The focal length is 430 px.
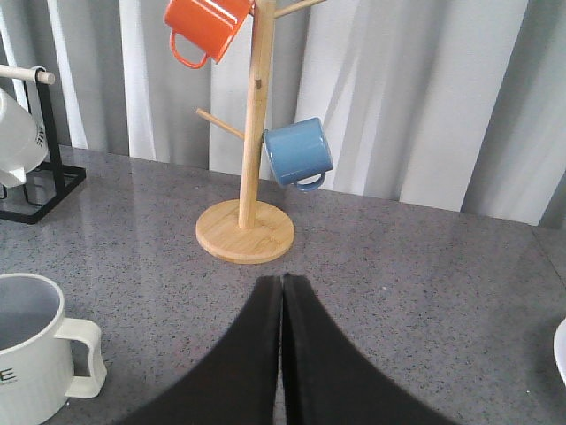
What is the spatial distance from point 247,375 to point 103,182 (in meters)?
0.643

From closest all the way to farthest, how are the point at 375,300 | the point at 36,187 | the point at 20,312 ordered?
the point at 20,312, the point at 375,300, the point at 36,187

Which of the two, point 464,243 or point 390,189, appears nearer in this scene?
point 464,243

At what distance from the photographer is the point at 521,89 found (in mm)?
592

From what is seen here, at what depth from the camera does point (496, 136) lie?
2.079 ft

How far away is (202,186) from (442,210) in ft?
1.246

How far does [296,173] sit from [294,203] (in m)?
0.163

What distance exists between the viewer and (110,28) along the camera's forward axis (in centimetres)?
65.3

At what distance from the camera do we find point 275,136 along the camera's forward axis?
50.0cm

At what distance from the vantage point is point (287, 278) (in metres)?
0.111

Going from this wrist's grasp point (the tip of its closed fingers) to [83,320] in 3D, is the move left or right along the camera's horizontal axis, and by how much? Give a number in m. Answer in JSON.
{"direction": "left", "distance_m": 0.153}

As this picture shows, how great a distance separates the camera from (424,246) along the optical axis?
0.607m

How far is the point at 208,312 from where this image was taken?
0.466m

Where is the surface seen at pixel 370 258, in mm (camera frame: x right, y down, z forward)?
(119, 73, 573)

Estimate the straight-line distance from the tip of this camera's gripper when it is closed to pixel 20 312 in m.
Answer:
0.336

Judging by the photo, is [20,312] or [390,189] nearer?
[20,312]

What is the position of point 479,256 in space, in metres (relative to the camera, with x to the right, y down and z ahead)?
(0.274, 0.074, 0.601)

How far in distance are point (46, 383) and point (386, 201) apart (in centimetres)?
52.3

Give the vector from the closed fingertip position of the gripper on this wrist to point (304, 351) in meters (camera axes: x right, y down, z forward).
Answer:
(0.001, -0.006, -0.041)

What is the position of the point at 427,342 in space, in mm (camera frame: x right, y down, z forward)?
(156, 148, 464)

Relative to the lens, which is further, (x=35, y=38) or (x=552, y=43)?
(x=35, y=38)

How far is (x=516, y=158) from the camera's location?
0.640m

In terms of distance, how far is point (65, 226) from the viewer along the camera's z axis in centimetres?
55.6

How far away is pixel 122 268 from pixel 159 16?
34.6cm

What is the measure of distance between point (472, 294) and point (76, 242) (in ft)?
1.596

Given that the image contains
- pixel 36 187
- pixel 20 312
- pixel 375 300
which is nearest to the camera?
pixel 20 312

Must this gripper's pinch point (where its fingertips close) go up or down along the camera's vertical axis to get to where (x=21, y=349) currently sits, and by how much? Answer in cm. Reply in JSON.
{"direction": "down", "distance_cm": 6.8}
